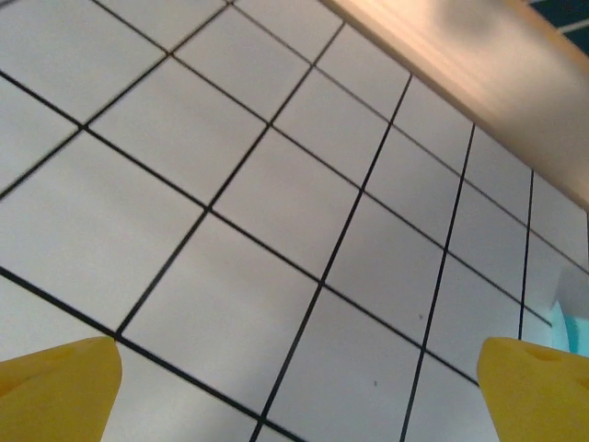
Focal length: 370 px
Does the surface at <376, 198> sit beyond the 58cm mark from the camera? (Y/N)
N
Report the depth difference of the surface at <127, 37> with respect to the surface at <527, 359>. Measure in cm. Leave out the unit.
21.2
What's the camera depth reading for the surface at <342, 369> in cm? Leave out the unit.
25.3
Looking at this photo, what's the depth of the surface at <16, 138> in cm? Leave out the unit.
22.6
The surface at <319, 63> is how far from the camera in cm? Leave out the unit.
37.3
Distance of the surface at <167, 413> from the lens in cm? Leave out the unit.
20.1
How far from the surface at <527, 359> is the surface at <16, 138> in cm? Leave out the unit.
28.1
